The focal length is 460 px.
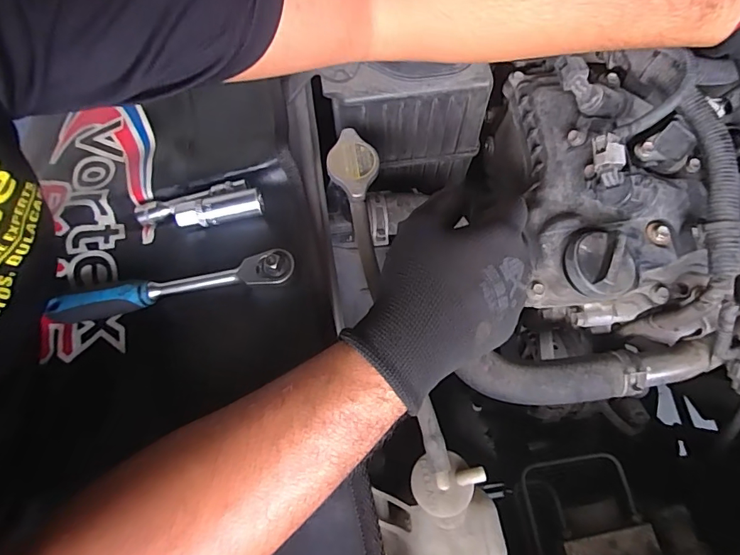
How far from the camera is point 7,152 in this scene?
22.4cm

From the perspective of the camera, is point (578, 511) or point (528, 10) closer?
point (528, 10)

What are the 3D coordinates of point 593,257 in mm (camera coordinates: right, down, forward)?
(176, -16, 364)

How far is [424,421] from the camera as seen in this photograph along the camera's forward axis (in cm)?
31.0

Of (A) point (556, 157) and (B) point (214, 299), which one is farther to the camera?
(A) point (556, 157)

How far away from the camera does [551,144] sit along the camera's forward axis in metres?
0.417

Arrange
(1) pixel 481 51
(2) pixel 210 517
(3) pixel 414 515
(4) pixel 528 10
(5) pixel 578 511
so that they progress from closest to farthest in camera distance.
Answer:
(2) pixel 210 517
(4) pixel 528 10
(1) pixel 481 51
(3) pixel 414 515
(5) pixel 578 511

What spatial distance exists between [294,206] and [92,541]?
24.9 centimetres

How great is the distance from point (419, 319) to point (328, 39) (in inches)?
6.42

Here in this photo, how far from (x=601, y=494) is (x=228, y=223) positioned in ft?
1.442

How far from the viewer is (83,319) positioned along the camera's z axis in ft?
1.167

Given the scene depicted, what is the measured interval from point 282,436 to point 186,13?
0.678 feet

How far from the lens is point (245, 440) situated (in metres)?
0.237

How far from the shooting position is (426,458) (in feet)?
1.008

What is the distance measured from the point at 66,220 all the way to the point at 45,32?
9.43 inches

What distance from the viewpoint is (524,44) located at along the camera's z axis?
11.12 inches

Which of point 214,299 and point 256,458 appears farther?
point 214,299

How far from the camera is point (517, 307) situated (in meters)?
0.290

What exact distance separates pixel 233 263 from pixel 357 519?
19.3 cm

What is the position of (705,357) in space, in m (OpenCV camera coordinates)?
(0.309, 0.074, 0.426)

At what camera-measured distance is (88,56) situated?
0.685ft

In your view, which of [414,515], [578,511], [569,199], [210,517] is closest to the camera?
[210,517]

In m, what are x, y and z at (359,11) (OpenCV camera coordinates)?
(-0.006, -0.146, 0.254)
